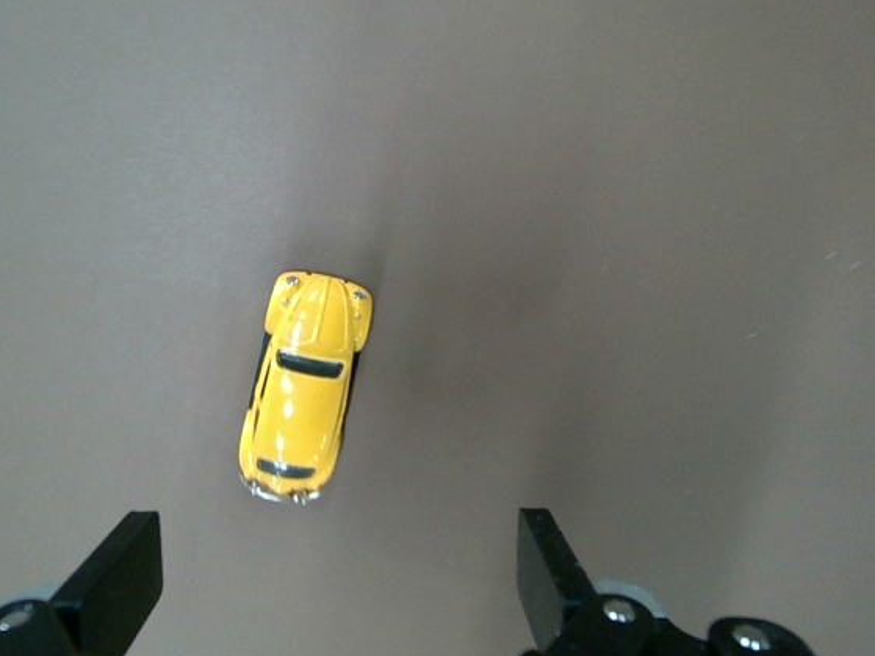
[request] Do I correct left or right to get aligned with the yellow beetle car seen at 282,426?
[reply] Left
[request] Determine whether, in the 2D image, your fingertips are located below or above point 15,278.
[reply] Below
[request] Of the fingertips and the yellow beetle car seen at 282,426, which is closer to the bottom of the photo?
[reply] The fingertips
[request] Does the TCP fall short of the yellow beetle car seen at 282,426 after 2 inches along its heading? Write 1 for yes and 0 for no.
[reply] 1
